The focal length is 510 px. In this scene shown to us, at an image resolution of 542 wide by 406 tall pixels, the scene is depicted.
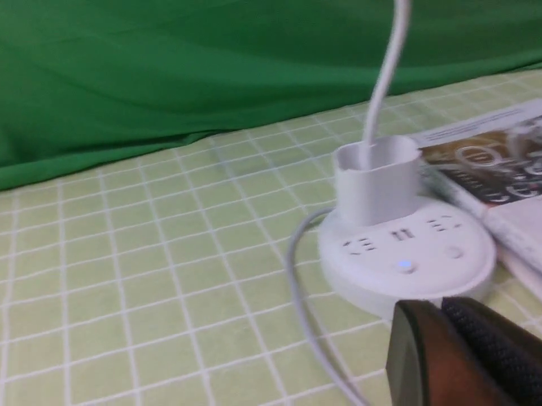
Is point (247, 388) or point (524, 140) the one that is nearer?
point (247, 388)

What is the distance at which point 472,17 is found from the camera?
0.675m

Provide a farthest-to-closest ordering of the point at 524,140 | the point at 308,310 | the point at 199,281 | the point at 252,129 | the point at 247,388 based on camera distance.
the point at 252,129 > the point at 524,140 > the point at 199,281 > the point at 308,310 > the point at 247,388

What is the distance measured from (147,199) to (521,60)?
21.48 inches

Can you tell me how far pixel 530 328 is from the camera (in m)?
0.368

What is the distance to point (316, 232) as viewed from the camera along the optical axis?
1.543 feet

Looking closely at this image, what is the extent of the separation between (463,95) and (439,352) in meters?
0.642

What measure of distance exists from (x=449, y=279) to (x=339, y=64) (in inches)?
14.28

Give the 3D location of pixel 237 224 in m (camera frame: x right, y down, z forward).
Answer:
(-0.032, 0.021, 0.490)

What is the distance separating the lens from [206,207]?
0.516 m

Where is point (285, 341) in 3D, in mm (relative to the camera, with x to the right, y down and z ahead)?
(10, 101, 371)

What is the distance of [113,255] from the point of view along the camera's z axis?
465 millimetres

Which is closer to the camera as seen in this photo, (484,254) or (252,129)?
(484,254)

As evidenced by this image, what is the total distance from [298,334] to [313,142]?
0.286m

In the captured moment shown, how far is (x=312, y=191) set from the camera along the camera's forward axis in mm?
524

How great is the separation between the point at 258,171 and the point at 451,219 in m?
0.216

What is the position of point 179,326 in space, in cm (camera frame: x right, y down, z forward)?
(-7.0, 9.5, 39.0)

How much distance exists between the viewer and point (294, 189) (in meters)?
0.530

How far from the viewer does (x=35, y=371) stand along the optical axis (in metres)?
0.362

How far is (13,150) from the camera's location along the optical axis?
22.62 inches

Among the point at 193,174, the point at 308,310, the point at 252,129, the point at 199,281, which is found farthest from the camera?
the point at 252,129

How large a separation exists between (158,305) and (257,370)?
105 mm

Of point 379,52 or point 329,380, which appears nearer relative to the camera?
point 329,380
